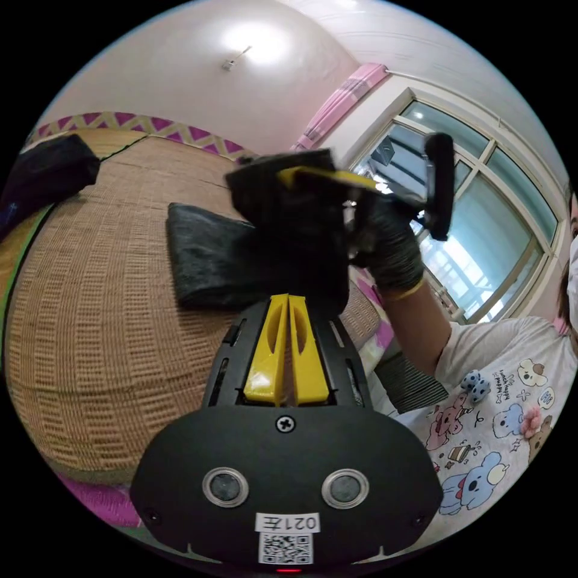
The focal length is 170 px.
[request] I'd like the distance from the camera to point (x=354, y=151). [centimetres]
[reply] 129.7 cm
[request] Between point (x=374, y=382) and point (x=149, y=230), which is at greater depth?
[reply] point (x=374, y=382)
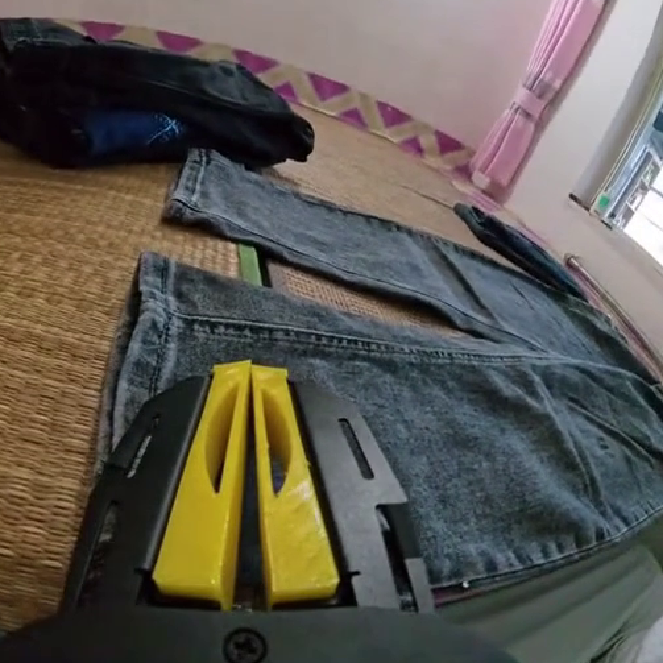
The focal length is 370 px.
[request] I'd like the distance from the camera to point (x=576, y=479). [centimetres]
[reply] 31.3 cm
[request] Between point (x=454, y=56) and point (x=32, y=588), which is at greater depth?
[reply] point (x=454, y=56)
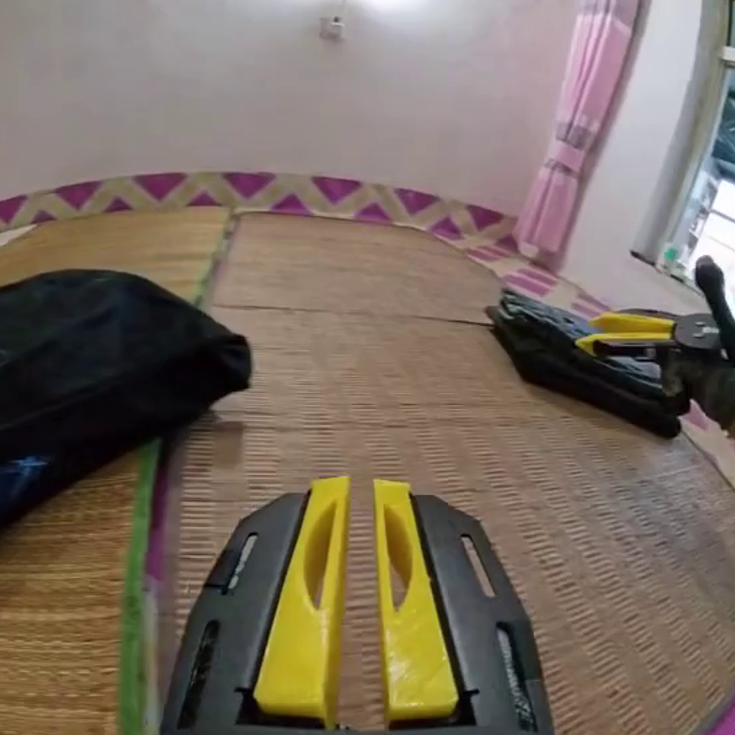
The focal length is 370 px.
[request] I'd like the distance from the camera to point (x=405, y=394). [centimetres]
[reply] 55.7 cm
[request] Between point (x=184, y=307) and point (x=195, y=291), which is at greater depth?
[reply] point (x=195, y=291)
